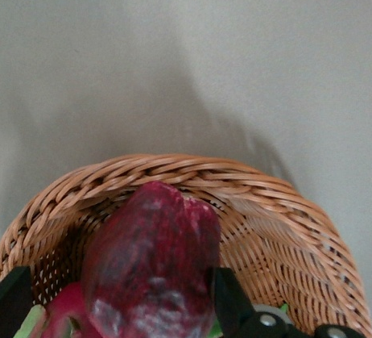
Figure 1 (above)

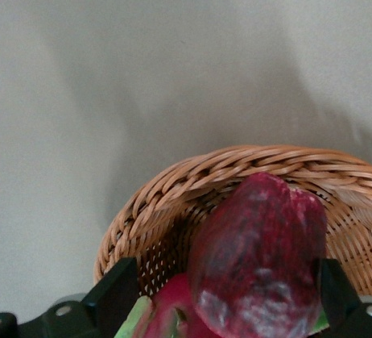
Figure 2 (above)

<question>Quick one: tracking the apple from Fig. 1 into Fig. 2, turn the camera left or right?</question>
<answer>right</answer>
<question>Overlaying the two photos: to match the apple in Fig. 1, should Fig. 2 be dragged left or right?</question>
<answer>left</answer>
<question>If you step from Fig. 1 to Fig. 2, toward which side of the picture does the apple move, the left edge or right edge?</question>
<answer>right edge</answer>
